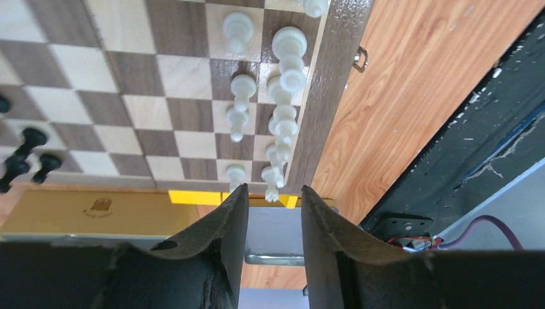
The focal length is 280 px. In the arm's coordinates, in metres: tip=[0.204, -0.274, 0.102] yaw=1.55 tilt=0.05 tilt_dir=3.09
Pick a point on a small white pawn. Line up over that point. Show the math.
Small white pawn: pixel (237, 22)
Spot straight below the gripper: (275, 111)
Offset right in the image ≈ -0.020 m
Offset up in the image ≈ 0.064 m
Image right, in the arm's axes = (cos(yaw), sin(yaw)) = (cos(1.55), sin(1.55)) = (0.021, 1.000)
Image up, in the arm's axes = (-sin(yaw), cos(yaw)) = (-1.000, 0.021)
Move = offset right × image right + offset up × image up = -0.020 × (0.021, 1.000) + 0.064 × (-1.000, 0.021) = (-0.064, -0.019) m
Target = tip + move = (0.204, -0.274) + (-0.064, -0.019) = (0.140, -0.293) m
Length of the move = √((-0.064)² + (-0.019)²) = 0.067 m
Lined up before the move (within 0.02 m)? 0.067 ≥ 0.02, so no
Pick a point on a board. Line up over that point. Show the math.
Board: pixel (119, 67)
Spot straight below the gripper: (275, 111)
Offset right in the image ≈ -0.094 m
Offset up in the image ≈ 0.034 m
Image right, in the arm's axes = (cos(yaw), sin(yaw)) = (cos(1.55), sin(1.55)) = (0.021, 1.000)
Image up, in the arm's axes = (-sin(yaw), cos(yaw)) = (-1.000, 0.021)
Move = offset right × image right + offset up × image up = -0.094 × (0.021, 1.000) + 0.034 × (-1.000, 0.021) = (-0.036, -0.093) m
Target = tip + move = (0.204, -0.274) + (-0.036, -0.093) = (0.168, -0.367) m
Length of the move = √((-0.036)² + (-0.093)²) = 0.100 m
Lined up before the move (within 0.02 m)? 0.100 ≥ 0.02, so no
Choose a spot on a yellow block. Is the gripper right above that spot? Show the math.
Yellow block: pixel (195, 197)
Spot straight below the gripper: (275, 111)
Offset right in the image ≈ -0.079 m
Offset up in the image ≈ -0.113 m
Image right, in the arm's axes = (cos(yaw), sin(yaw)) = (cos(1.55), sin(1.55)) = (0.021, 1.000)
Image up, in the arm's axes = (-sin(yaw), cos(yaw)) = (-1.000, 0.021)
Move = offset right × image right + offset up × image up = -0.079 × (0.021, 1.000) + (-0.113) × (-1.000, 0.021) = (0.111, -0.081) m
Target = tip + move = (0.204, -0.274) + (0.111, -0.081) = (0.315, -0.355) m
Length of the move = √(0.111² + (-0.081)²) = 0.137 m
Lined up (within 0.02 m)? 0.137 ≥ 0.02, so no
